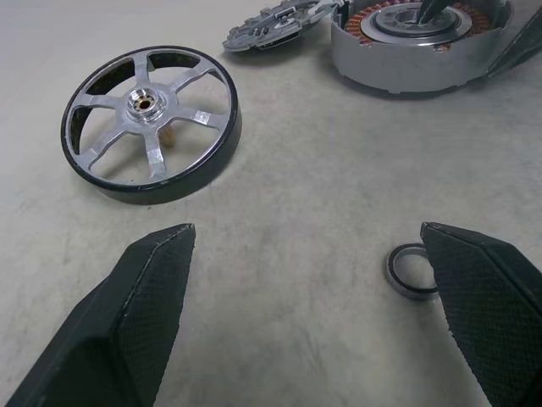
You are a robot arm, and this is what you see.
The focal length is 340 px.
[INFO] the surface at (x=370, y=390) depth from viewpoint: 9.3 centimeters
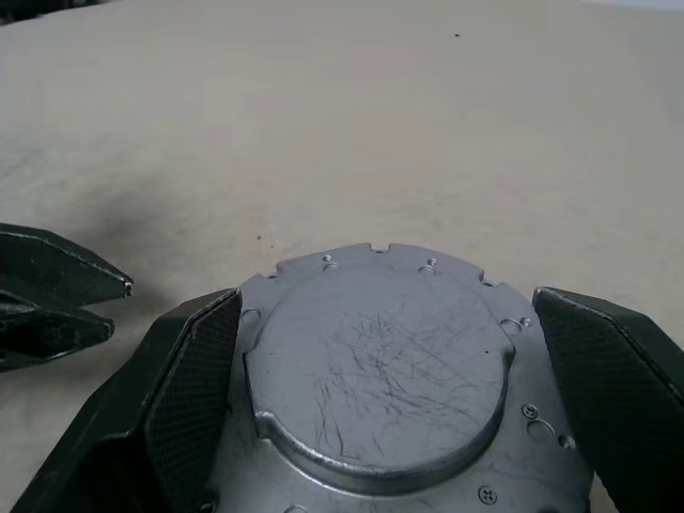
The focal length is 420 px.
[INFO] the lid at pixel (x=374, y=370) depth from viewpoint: 8.4 centimeters
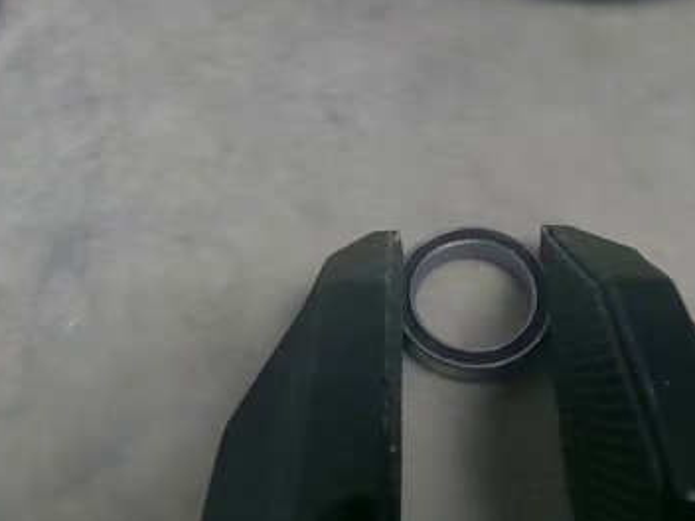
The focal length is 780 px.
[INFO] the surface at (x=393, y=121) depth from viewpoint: 12.1 centimeters
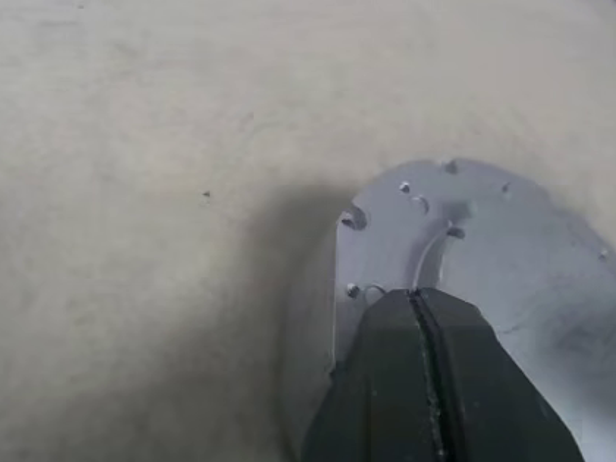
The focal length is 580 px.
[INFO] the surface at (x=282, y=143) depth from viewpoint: 14.6 centimeters
